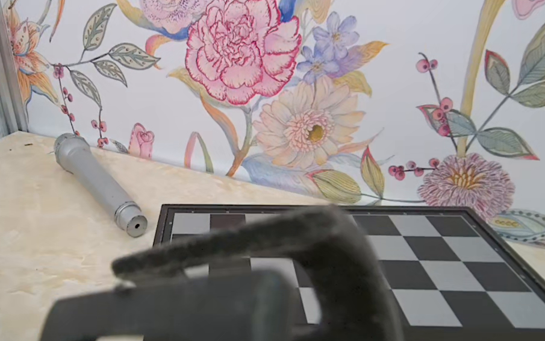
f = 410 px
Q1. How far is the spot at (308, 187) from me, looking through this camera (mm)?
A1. 564mm

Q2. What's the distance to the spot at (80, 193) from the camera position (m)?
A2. 0.495m

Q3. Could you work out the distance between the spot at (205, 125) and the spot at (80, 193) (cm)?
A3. 19.3cm

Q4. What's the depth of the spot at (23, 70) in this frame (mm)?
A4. 633mm

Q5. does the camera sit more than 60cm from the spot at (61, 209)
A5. nope

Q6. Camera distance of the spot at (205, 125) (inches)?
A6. 22.6in

